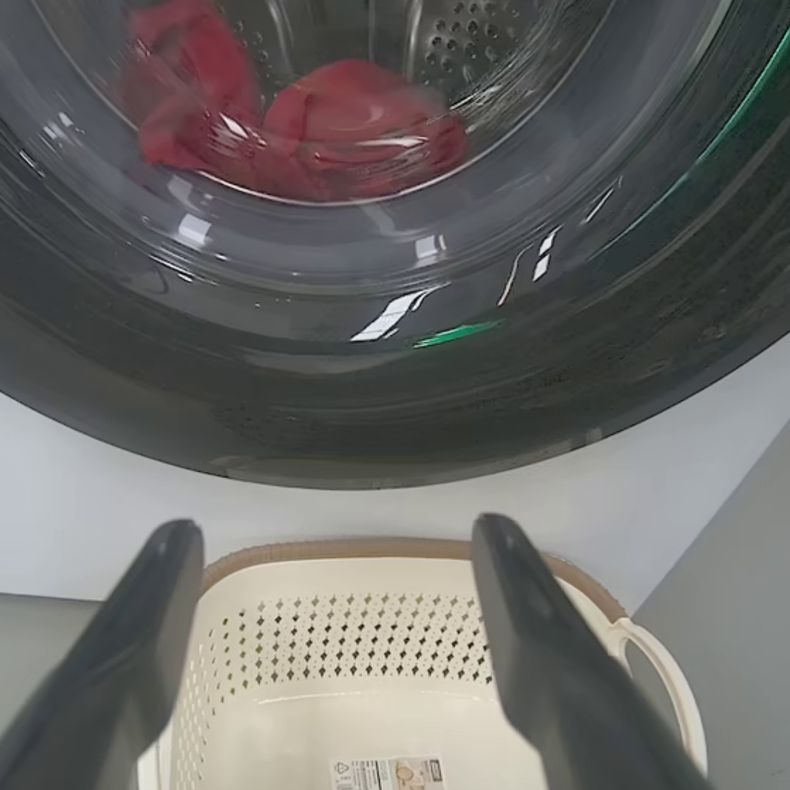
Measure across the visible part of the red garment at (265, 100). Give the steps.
Actual size: about 18.2 cm
Endpoints: (127, 66), (464, 151)
Apparent size = sqrt((464 - 127)^2 + (151 - 66)^2) = 348 px
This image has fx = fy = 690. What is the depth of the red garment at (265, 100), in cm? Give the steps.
Distance from the camera = focal length * actual size / apparent size = 690 * 18.2 / 348 = 36.1 cm
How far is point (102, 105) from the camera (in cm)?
35.9
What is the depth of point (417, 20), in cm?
33.4
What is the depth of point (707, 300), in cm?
28.7
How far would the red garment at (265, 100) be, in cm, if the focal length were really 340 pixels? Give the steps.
Distance from the camera = focal length * actual size / apparent size = 340 * 18.2 / 348 = 17.8 cm
